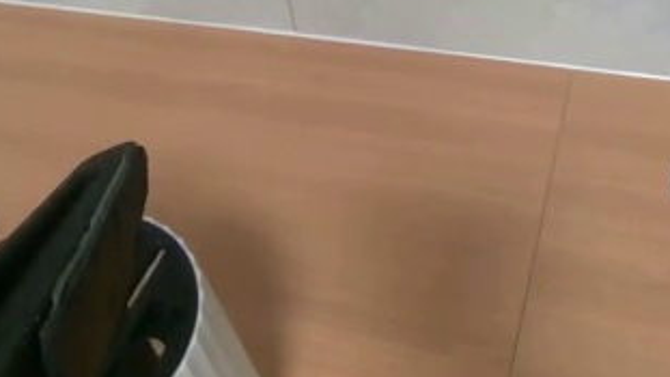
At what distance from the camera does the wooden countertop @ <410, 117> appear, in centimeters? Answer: 72.0cm
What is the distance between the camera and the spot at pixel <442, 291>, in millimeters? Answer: 577mm
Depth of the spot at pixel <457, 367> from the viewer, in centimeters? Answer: 53.1cm
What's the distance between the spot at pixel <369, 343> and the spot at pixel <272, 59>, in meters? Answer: 0.385m
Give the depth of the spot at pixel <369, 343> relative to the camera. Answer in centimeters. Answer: 55.4cm
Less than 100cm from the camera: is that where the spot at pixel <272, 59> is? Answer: yes
